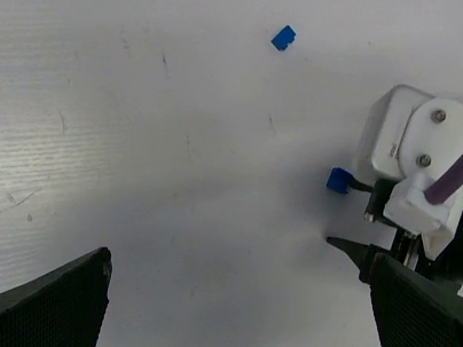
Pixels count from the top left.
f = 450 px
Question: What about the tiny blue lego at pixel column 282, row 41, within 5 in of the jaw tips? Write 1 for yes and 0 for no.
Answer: 0

